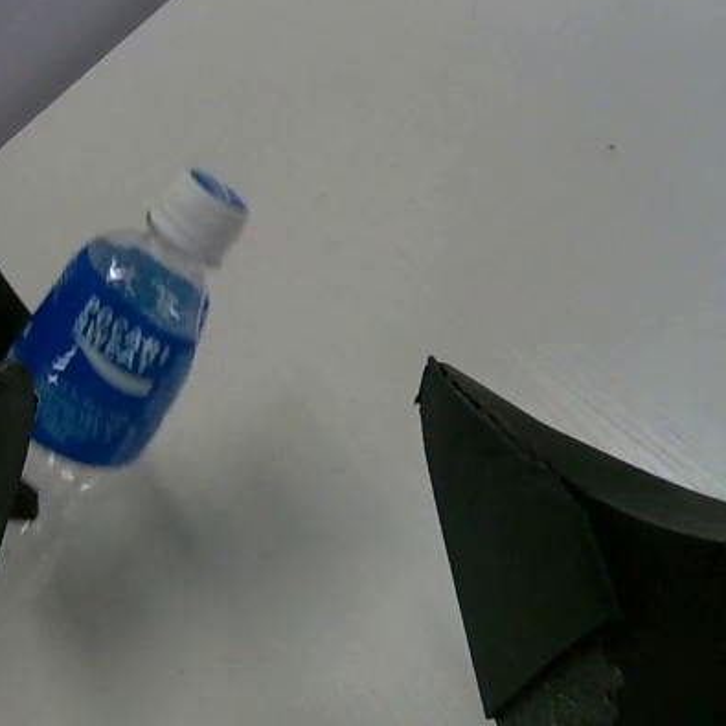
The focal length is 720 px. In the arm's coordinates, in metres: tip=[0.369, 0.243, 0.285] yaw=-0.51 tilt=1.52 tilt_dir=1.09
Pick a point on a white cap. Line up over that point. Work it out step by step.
White cap: at (197, 215)
Spot straight below the gripper: (475, 625)
Error right in the image ≈ -0.038 m
Error up in the image ≈ 0.095 m
Image right, in the arm's axes = (cos(yaw), sin(yaw)) = (cos(-0.51), sin(-0.51)) = (0.873, -0.488)
Image up, in the arm's axes = (-sin(yaw), cos(yaw)) = (0.488, 0.873)
Move = error right · image right + error up · image up = -0.038 · (0.873, -0.488) + 0.095 · (0.488, 0.873) = (0.013, 0.101) m
Target = tip + move = (0.369, 0.243) + (0.013, 0.101) = (0.382, 0.344) m
Length of the move = √(0.013² + 0.101²) = 0.102 m
Lined up to begin with (within 0.02 m)? 0.102 ≥ 0.02, so no
